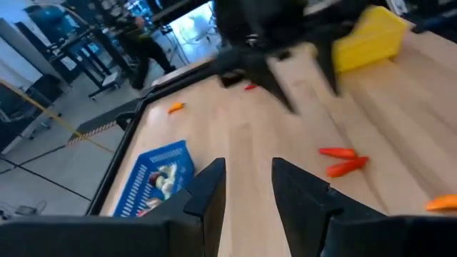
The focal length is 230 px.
Q1. Which way should the gripper drift, left or right, to bump into the yellow basket located at <372, 43>? Format: JSON
A1. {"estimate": "right"}

Q2. Poking the yellow basket located at <372, 43> so it moves toward the image's vertical centre line: left or right side? Format: JSON
A2. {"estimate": "right"}

